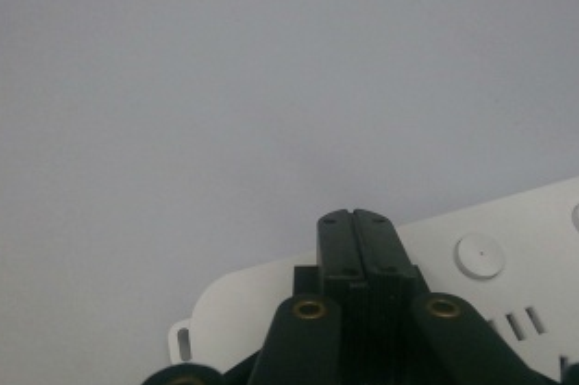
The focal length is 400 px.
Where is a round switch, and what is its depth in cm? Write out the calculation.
Pixel: (480, 254)
Opposite edges: (454, 256), (504, 256)
Size in the image = 504 - 454 = 50 px
Actual size ≈ 1.5 cm
Distance from the camera = focal length · actual size / size in the image = 400 · 1.5 / 50 = 12.0 cm
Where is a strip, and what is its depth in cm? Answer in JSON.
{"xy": [563, 274], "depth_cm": 11.7}
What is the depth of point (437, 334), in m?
0.064
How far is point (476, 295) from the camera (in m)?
0.114
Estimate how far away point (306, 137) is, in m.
0.178
